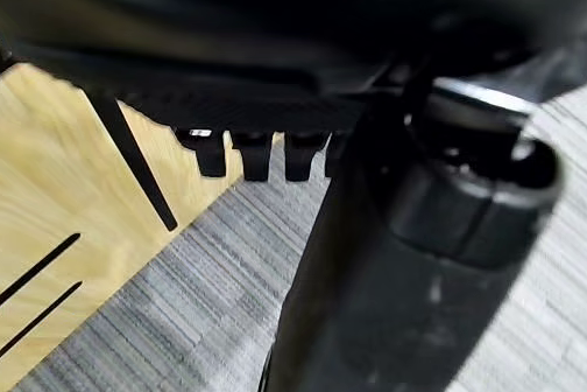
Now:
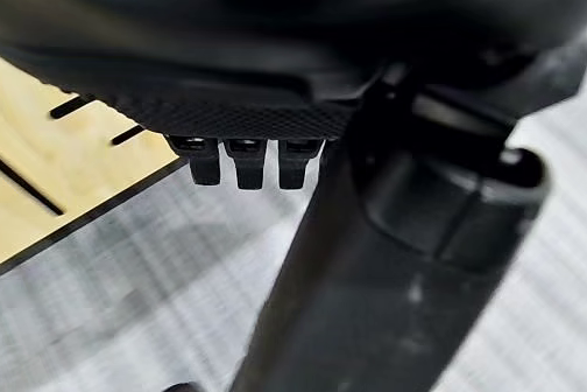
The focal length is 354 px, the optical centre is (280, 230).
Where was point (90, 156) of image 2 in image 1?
hidden
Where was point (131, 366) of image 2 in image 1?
hidden
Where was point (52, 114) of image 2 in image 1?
hidden
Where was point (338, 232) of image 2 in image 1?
on the gripper
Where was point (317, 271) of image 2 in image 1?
on the gripper
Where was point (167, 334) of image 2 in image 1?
hidden
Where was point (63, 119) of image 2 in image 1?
hidden
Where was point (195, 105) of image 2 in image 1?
on the gripper
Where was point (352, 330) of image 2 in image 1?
on the gripper
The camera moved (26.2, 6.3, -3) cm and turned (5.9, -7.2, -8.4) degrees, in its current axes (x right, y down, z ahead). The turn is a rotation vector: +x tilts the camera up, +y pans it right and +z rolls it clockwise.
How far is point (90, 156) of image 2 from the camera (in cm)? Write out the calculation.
Match in image 1: hidden, so can't triangulate
Depth by eye ≈ 53.0 cm
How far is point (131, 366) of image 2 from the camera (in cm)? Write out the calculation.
Match in image 1: hidden, so can't triangulate
Depth by eye ≈ 59.9 cm
